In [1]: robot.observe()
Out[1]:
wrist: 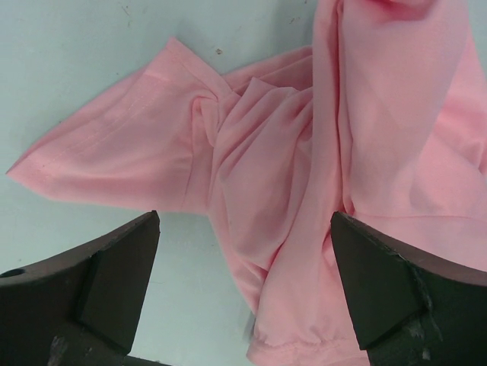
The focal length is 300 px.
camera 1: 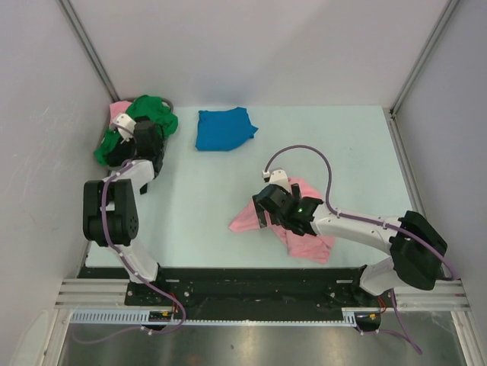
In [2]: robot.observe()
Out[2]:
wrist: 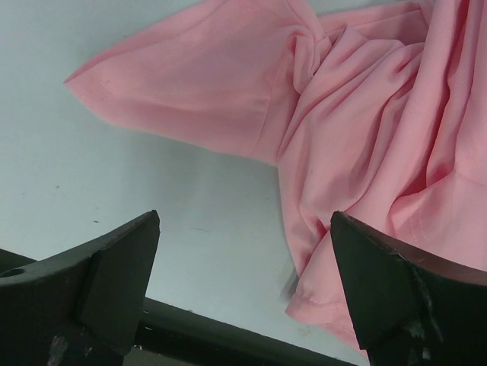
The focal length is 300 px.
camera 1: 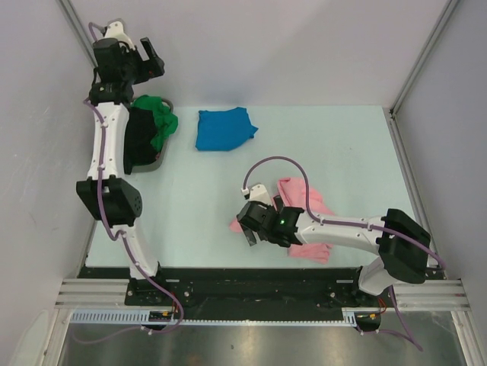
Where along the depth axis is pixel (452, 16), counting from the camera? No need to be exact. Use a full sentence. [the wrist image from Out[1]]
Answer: Along the camera's viewing axis, pixel (452, 16) is 13cm out.
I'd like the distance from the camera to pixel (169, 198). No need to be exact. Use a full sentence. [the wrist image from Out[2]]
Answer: Measured from the camera, pixel (169, 198) is 21cm away.
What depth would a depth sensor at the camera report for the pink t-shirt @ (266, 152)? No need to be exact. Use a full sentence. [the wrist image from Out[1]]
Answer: The distance between the camera and the pink t-shirt @ (266, 152) comes out to 18cm.
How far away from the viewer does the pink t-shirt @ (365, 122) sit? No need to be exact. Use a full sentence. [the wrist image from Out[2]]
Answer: Looking through the camera, the pink t-shirt @ (365, 122) is about 17cm away.
